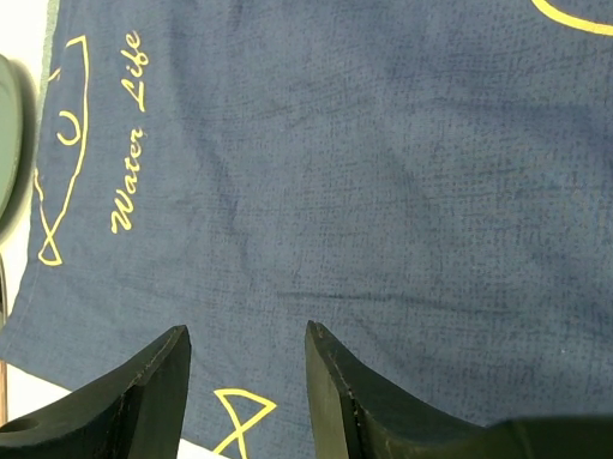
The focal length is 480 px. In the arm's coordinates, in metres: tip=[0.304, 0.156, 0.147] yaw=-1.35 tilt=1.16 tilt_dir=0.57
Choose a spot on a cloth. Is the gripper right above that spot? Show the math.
Cloth: at (398, 163)
Spot straight below the gripper: (399, 336)
Offset right in the image ≈ 0.008 m
Offset up in the image ≈ 0.087 m
Image right, in the arm's axes = (cos(yaw), sin(yaw)) = (cos(-1.35), sin(-1.35)) = (0.219, -0.976)
Image up, in the arm's axes = (-sin(yaw), cos(yaw)) = (0.976, 0.219)
Move = offset right * image right + offset up * image up = 0.008 * (0.219, -0.976) + 0.087 * (0.976, 0.219) = (0.087, 0.011) m
New position = tip + move = (0.304, 0.156) + (0.087, 0.011) = (0.391, 0.167) m
Length of the move = sqrt(0.087^2 + 0.011^2) = 0.088 m
Lined up (within 0.02 m)? 0.088 >= 0.02, so no
